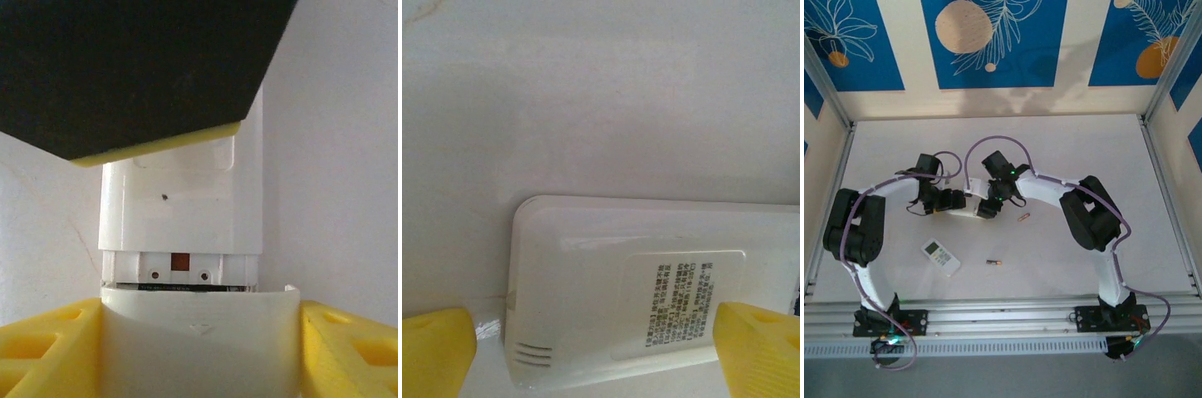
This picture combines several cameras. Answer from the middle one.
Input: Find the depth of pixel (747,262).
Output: Approximately 103 millimeters
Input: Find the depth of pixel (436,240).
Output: Approximately 80 millimeters
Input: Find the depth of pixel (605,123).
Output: Approximately 91 millimeters
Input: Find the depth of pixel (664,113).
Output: Approximately 98 millimeters
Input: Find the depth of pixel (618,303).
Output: Approximately 87 millimeters
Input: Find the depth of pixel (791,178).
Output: Approximately 126 millimeters
